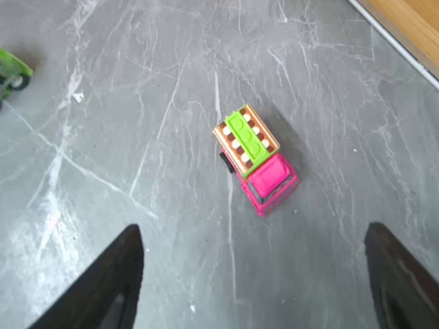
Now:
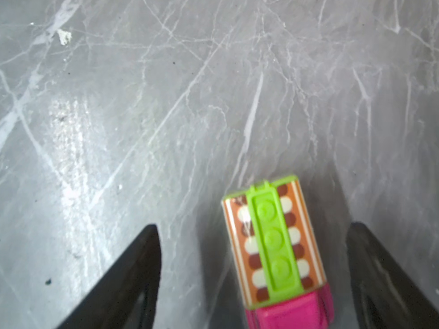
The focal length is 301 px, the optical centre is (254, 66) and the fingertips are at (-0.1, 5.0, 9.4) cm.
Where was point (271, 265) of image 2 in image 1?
[248, 148]
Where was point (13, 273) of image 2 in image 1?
[93, 252]
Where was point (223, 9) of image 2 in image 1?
[179, 44]
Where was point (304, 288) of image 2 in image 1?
[269, 152]
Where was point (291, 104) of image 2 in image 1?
[239, 83]
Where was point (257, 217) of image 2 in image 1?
[233, 129]
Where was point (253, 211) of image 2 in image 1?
[230, 127]
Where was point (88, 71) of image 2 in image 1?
[102, 111]
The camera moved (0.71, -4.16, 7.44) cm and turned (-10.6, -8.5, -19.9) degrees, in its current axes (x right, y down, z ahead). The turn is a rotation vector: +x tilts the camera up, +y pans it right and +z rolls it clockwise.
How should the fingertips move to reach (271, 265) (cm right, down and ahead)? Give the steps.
Same point in image 1: (248, 148)
Lens distortion: small
Without the rotation = (248, 148) rotated by (10.6, 8.5, 19.9) degrees = (274, 92)
Disparity in y = 92 - 265 = -173 px
Pixels from centre = 92 - 66 = 26 px
Depth = (focal length · move down - pixels from centre · move ahead) / disparity = (301 · (-4.16) - 26 · 7.44) / (-173) = (-1252.16 - 193.44) / (-173) = -1445.6 / (-173) = 8.4 cm
Right of the camera ≈ 0.5 cm
Down from the camera ≈ 5.3 cm
Offset = (right, down, depth) - fingertips = (0.5, 5.3, 8.4) - (-0.1, 5.0, 9.4) = (0.6, 0.3, -1.0) cm
Between the fingers? yes
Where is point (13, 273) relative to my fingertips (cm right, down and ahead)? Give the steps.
Same point in image 1: (93, 252)
Lens distortion: small
Without the rotation = (93, 252) rotated by (10.6, 8.5, 19.9) degrees = (119, 125)
Disparity in y = 125 - 273 = -148 px
Pixels from centre = 125 - 66 = 59 px
Depth = (focal length · move down - pixels from centre · move ahead) / disparity = (301 · (-4.16) - 59 · 7.44) / (-148) = (-1252.16 - 438.96) / (-148) = -1691.12 / (-148) = 11.4 cm
Right of the camera ≈ -9.1 cm
Down from the camera ≈ 7.4 cm
Offset = (right, down, depth) - fingertips = (-9.1, 7.4, 11.4) - (-0.1, 5.0, 9.4) = (-9.0, 2.4, 2.0) cm
Between the fingers? no
